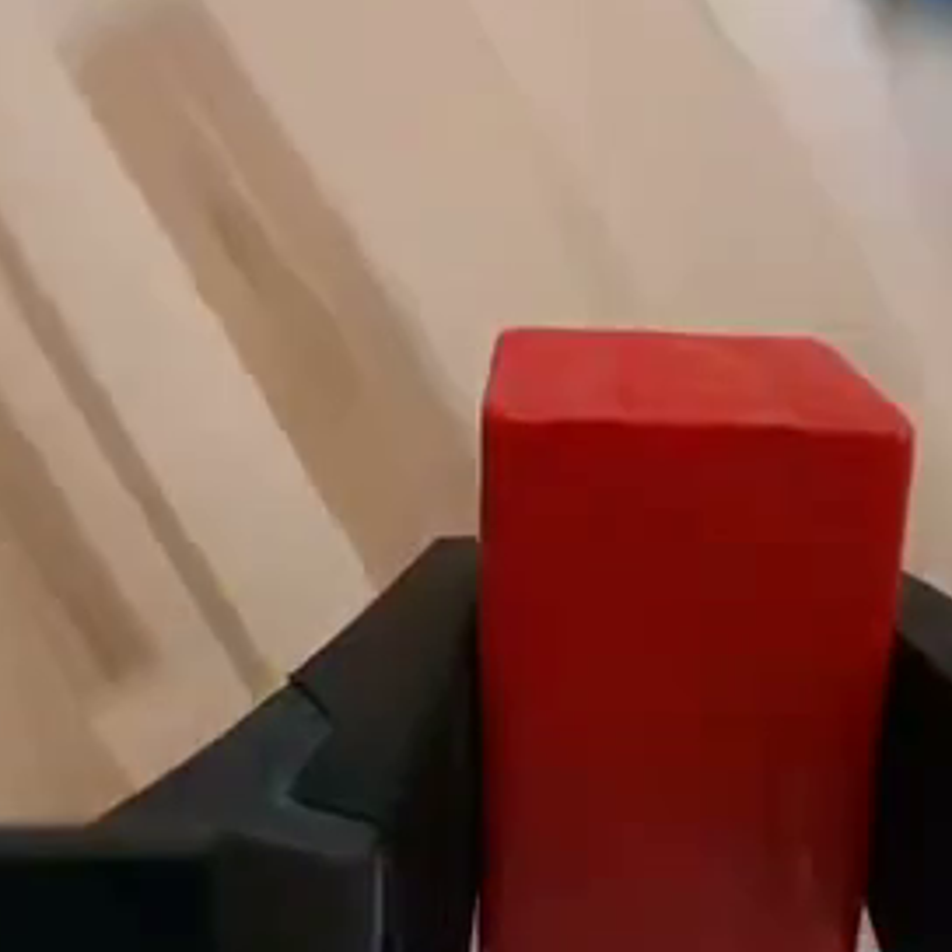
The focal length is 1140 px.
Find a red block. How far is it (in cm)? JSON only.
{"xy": [698, 456], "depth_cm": 7.5}
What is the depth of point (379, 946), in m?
0.062
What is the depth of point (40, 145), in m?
0.268
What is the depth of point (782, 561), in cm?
7.6
